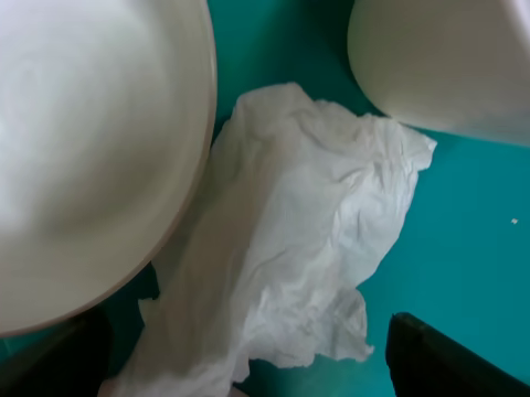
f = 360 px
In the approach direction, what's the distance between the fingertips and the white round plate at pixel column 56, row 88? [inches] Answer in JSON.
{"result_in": 2.1}
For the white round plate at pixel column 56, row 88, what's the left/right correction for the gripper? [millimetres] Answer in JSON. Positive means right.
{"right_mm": -64}
